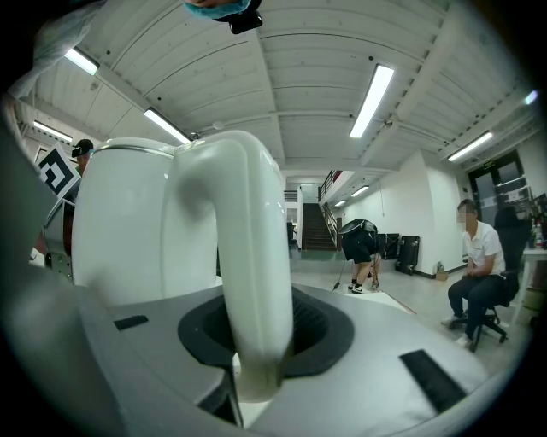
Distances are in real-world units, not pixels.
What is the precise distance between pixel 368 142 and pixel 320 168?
1235 mm

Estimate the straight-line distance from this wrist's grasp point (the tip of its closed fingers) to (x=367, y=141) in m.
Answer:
3.145

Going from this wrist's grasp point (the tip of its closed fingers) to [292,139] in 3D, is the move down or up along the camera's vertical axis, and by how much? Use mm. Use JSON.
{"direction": "up", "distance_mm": 1638}

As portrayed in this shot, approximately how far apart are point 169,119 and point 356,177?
460.8 cm

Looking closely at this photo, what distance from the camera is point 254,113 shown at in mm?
1711

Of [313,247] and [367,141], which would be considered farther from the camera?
[313,247]

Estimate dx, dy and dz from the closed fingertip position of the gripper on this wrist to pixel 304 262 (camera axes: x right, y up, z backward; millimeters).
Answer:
(751, -945, -2712)

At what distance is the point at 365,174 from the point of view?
10.942 ft

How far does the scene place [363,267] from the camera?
1.675 meters

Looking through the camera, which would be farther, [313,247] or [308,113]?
[313,247]

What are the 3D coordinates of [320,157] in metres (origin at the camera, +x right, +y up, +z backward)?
(1.166, 1.497, -2.862)

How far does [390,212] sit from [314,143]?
2.902 meters

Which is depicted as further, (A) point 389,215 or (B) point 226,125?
(A) point 389,215

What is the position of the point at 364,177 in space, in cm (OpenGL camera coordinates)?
(298.6, 132.7, -355.6)

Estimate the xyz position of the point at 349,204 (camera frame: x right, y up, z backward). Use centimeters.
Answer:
(352.2, 66.3, -538.0)

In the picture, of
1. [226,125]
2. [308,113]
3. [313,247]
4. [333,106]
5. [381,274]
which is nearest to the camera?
[333,106]

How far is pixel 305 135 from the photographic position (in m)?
2.169

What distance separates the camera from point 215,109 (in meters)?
1.589

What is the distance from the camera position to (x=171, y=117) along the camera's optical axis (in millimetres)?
1558

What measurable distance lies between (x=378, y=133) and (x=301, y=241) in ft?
12.322

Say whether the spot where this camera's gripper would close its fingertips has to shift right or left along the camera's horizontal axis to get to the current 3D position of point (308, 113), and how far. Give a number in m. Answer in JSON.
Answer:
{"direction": "right", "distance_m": 0.585}

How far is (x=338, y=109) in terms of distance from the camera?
147.9cm

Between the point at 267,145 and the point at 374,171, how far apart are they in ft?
10.258

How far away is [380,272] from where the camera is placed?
236.1 centimetres

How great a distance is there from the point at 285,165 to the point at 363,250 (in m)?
2.510

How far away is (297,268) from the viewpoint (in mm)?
2817

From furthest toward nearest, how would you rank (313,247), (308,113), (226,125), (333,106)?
1. (313,247)
2. (226,125)
3. (308,113)
4. (333,106)
